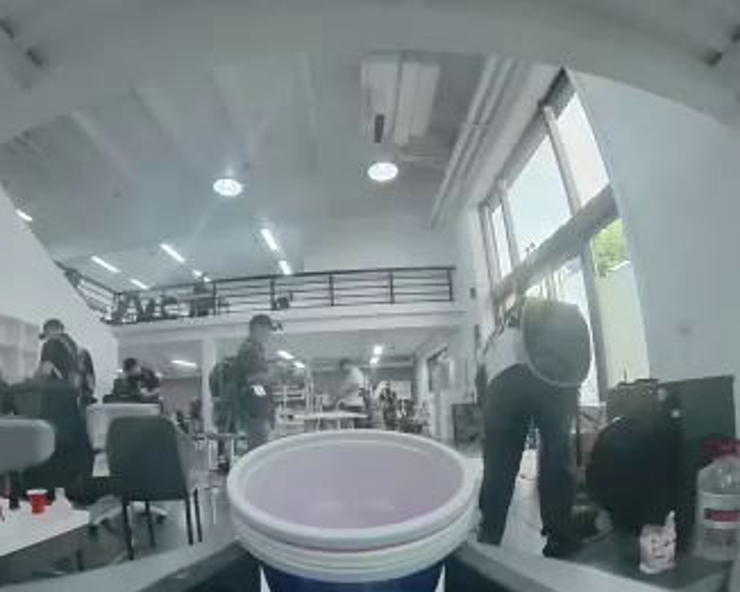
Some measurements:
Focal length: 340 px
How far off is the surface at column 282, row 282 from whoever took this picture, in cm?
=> 698
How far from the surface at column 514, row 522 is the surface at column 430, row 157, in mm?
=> 5663
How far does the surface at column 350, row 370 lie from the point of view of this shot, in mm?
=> 5360
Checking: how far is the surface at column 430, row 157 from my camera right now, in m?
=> 5.96
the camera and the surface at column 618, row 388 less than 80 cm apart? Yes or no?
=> no
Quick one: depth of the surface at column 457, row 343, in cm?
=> 661
